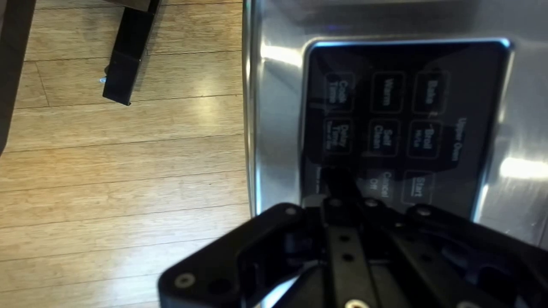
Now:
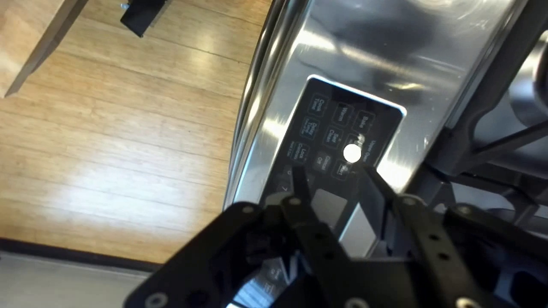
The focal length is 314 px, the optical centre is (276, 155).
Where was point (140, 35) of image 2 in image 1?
[127, 103]
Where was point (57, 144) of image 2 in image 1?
[85, 241]
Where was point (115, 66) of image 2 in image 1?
[116, 144]
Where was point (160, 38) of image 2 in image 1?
[150, 99]
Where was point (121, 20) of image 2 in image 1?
[104, 95]
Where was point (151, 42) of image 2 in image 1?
[142, 107]
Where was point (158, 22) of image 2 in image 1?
[142, 84]
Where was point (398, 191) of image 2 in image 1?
[542, 194]
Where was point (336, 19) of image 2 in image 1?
out of view
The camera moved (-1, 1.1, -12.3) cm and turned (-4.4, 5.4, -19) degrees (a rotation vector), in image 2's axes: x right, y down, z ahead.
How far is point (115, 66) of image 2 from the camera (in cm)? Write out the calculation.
In image 1: (116, 144)
Lens distortion: small
Without the rotation = (116, 144) rotated by (4.4, -5.4, 19) degrees = (92, 59)
Parallax in x = 92 − 115 = -23 px
Pixels from centre = 92 − 276 = -184 px
Depth = (focal length × move right − pixels from centre × move ahead) / parallax = (314 × (-1) − (-184) × (-12.3)) / (-23) = (-314 − 2263.2) / (-23) = -2577.2 / (-23) = 112.1 cm
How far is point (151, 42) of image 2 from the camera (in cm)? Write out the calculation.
In image 1: (142, 107)
Lens distortion: small
Without the rotation = (142, 107) rotated by (4.4, -5.4, 19) degrees = (132, 31)
Parallax in x = 132 − 151 = -19 px
Pixels from centre = 132 − 276 = -144 px
Depth = (focal length × move right − pixels from centre × move ahead) / parallax = (314 × (-1) − (-144) × (-12.3)) / (-19) = (-314 − 1771.2) / (-19) = -2085.2 / (-19) = 109.7 cm
